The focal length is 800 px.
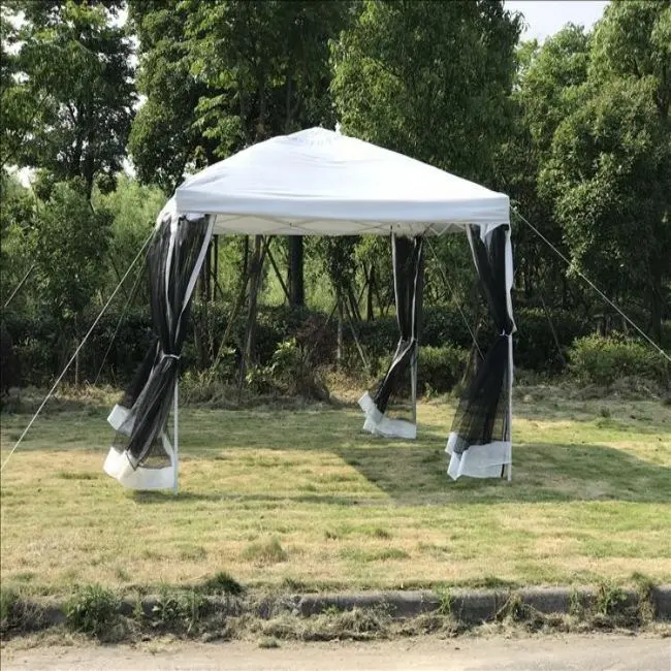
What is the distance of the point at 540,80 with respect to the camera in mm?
16438

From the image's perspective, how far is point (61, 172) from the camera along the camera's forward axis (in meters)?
15.5

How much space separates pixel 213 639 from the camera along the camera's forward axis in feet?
11.3

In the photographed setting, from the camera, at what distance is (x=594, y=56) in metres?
13.7

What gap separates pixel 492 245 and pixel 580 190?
6356mm

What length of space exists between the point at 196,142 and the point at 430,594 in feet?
39.5

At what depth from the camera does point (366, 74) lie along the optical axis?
10.7 metres

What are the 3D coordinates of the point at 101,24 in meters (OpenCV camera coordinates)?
(-3.02, -4.02, 10.30)

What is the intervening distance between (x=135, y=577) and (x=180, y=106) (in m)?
11.5

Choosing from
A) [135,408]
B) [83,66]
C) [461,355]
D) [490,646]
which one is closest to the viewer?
[490,646]

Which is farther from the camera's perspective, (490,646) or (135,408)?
(135,408)

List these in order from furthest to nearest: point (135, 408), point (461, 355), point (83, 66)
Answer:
point (461, 355), point (83, 66), point (135, 408)

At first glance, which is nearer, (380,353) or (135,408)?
(135,408)

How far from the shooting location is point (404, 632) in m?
3.58

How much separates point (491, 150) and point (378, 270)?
3647 millimetres

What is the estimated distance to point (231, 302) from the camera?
553 inches

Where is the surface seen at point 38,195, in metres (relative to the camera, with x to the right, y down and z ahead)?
(-4.36, -2.05, 11.72)

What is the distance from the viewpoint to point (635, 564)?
422 cm

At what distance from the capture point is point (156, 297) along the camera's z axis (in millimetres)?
6152

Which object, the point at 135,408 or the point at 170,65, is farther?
the point at 170,65

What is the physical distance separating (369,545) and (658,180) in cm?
940

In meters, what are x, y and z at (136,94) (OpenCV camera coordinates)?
(-4.11, -4.98, 16.50)

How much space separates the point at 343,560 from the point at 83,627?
1413 mm
